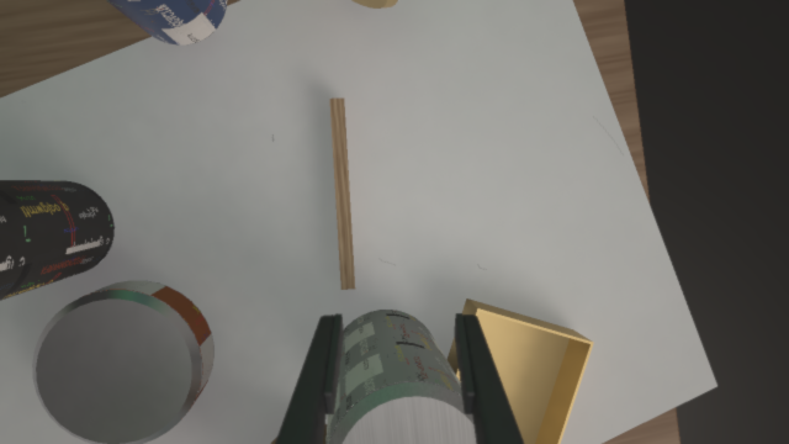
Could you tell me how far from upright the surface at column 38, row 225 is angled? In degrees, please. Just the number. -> 0
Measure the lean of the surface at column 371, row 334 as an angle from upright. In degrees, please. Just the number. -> 0
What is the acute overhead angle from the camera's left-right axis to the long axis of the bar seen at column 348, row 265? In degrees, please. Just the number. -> 87
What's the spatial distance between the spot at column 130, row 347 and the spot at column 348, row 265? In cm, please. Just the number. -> 12
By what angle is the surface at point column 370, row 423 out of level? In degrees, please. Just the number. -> 0
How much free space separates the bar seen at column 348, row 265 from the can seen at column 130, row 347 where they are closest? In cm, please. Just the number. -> 8
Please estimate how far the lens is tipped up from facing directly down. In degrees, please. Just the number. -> 7
